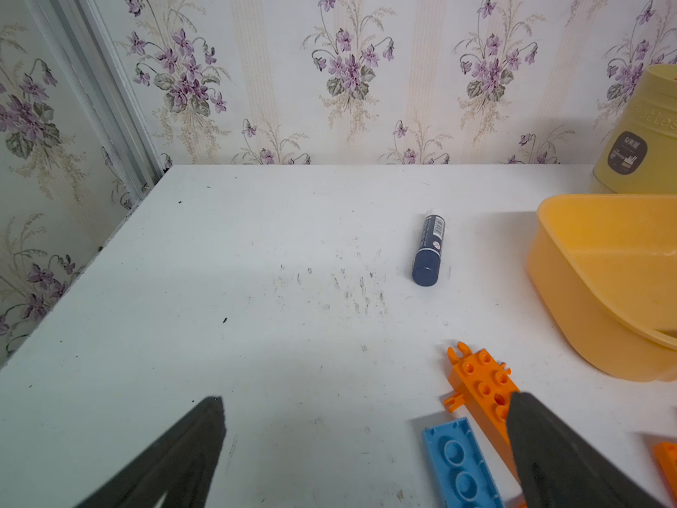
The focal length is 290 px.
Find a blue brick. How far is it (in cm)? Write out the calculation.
Pixel: (462, 474)
Edges: (437, 478), (484, 461)
Size in pixels = sqrt((484 - 437)**2 + (478 - 461)**2) = 50 px
Actual size ~ 3.2 cm
Depth = focal length * actual size / size in pixels = 290 * 3.2 / 50 = 18.6 cm
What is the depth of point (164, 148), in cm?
45.2
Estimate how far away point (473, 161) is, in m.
0.510
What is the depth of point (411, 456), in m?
0.190
